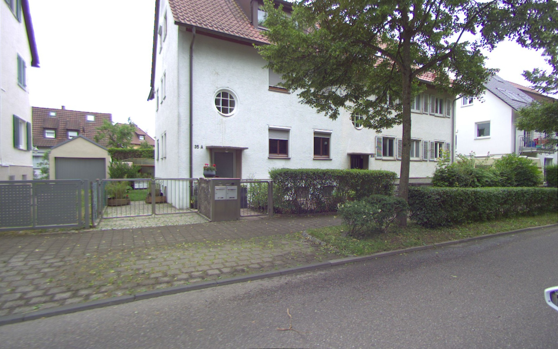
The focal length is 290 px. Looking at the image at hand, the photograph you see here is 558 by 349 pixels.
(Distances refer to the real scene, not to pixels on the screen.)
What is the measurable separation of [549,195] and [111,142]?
114 ft

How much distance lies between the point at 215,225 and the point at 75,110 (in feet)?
122

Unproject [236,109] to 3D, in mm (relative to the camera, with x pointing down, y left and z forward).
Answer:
(-2674, 1856, 11824)

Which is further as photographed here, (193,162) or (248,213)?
(193,162)

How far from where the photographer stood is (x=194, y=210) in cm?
947

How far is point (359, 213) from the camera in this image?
596 centimetres

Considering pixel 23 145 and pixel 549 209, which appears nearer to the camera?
pixel 549 209

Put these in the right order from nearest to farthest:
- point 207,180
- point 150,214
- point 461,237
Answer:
1. point 461,237
2. point 207,180
3. point 150,214

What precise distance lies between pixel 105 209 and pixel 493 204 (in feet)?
44.4

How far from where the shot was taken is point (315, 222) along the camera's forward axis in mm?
8355

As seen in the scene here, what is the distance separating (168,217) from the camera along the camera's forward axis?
338 inches

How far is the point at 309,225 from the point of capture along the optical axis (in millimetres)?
7982

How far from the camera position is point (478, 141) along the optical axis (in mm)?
24770

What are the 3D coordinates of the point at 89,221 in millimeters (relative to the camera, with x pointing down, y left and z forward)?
(1067, 4750, 7105)

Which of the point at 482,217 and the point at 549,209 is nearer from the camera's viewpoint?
the point at 482,217

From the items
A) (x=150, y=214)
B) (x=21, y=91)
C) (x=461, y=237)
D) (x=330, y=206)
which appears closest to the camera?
(x=461, y=237)

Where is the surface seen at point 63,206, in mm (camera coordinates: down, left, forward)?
(678, 5160, 6773)

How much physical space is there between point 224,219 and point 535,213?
12265 millimetres

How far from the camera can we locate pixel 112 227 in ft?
23.0

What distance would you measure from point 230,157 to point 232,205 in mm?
3747

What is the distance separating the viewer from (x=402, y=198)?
21.7ft

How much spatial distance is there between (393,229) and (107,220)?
7.68m

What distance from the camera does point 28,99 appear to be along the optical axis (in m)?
14.9
